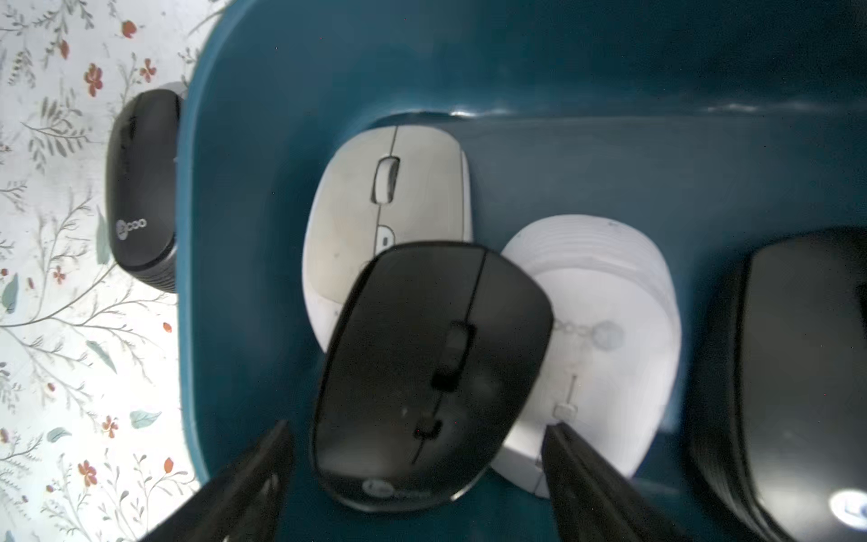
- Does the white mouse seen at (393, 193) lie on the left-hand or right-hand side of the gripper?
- Left.
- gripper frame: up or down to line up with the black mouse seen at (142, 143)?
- Up.
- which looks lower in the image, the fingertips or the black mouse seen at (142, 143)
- The fingertips.
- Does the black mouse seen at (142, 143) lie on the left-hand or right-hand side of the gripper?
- Left.
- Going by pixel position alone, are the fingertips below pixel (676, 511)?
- No.
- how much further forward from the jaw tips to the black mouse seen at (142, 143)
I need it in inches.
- 3.7 in.
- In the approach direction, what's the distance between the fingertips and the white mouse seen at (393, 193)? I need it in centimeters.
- 4.3 cm.
